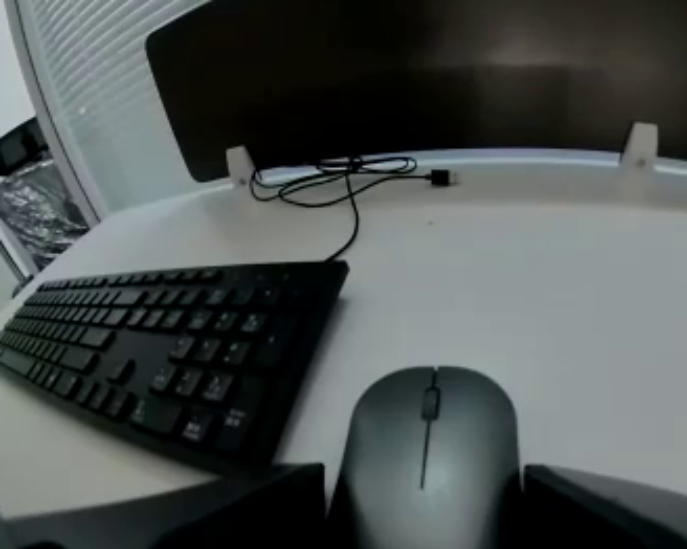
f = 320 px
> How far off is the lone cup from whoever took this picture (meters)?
I'd need a view that shows the lone cup, and this one doesn't.
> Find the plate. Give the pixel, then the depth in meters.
I can't answer that: there isn't a plate in the photo.
